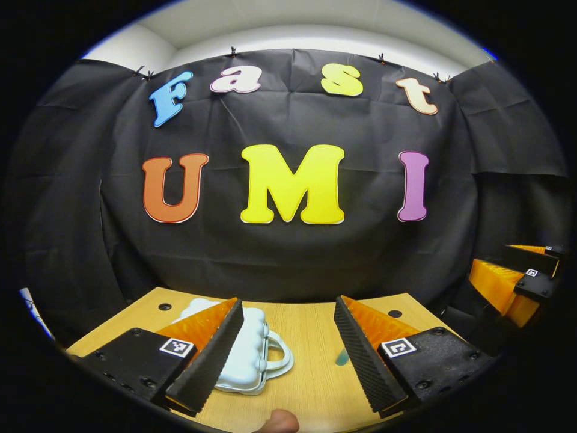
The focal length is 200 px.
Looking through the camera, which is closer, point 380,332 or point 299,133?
point 380,332

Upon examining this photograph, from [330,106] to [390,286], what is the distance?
33.29 inches

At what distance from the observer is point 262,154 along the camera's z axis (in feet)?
2.051

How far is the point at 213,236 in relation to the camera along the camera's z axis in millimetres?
646

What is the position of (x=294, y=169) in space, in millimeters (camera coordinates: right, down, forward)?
(19, -178, 628)

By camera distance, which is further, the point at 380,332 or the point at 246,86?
the point at 246,86

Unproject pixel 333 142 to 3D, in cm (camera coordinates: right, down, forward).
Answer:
(15.5, -29.4, 61.5)

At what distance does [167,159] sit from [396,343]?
2.786 ft

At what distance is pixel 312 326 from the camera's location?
0.532m

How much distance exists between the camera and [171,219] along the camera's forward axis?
0.638 meters

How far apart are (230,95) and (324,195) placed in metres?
0.589

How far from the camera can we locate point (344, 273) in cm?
65.9

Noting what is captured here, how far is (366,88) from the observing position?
1.943 feet

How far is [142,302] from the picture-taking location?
533 mm

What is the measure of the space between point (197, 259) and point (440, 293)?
3.659 ft

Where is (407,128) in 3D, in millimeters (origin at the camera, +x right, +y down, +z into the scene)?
(488, -415, 605)

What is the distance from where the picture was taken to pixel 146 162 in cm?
62.7

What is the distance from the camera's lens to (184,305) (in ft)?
1.945

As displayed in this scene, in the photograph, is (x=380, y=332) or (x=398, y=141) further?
(x=398, y=141)

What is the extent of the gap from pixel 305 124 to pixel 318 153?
0.135 m

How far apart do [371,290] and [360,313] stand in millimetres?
684
